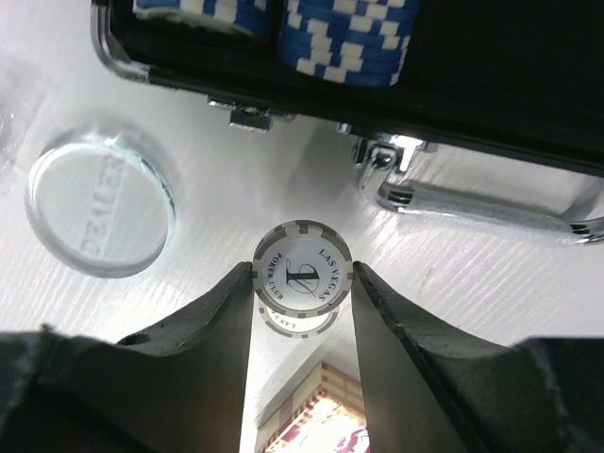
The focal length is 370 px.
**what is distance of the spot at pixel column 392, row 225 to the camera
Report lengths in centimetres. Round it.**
17 cm.

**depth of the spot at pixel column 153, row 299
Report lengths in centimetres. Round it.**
18 cm.

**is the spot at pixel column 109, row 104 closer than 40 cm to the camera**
Yes.

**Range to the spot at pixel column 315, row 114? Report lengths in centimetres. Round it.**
12 cm.

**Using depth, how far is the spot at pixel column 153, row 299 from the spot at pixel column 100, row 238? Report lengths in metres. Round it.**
0.04 m.

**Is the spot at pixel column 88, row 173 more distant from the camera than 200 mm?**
No.

